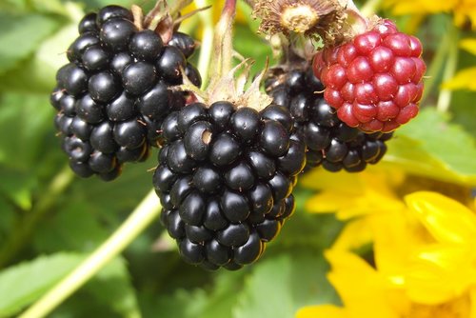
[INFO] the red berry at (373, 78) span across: 16 mm
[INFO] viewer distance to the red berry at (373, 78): 183 mm
